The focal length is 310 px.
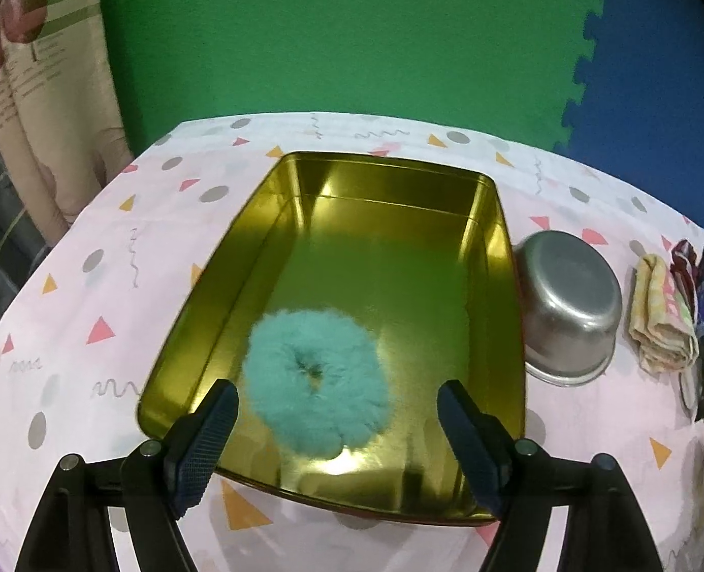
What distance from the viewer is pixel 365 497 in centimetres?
13.4

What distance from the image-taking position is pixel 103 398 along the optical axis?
15.7 cm

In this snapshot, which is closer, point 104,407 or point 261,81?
point 104,407

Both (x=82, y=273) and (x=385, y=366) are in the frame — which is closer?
(x=385, y=366)

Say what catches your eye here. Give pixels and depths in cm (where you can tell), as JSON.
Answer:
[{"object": "teal fluffy ring", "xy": [316, 380]}, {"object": "steel bowl", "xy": [568, 307], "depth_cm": 15.9}, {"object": "gold tin", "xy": [483, 240], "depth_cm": 23.0}]

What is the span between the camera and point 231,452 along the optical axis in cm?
14.7

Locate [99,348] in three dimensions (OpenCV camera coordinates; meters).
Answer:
(-0.194, 0.046, 0.181)

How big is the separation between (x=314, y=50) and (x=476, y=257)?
36.1 cm

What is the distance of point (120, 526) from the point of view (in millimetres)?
108

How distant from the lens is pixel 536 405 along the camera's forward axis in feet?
0.530

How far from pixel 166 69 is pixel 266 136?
286 mm

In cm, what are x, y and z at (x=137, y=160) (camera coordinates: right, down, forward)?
(-32.6, -20.0, 37.3)

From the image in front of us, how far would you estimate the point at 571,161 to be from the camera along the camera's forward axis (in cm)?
34.7

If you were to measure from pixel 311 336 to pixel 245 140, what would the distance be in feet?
1.056

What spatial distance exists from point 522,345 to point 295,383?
4.42 inches

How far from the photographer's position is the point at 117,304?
20.8 cm

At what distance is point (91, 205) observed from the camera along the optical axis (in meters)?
0.307

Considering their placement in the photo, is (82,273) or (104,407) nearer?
(104,407)
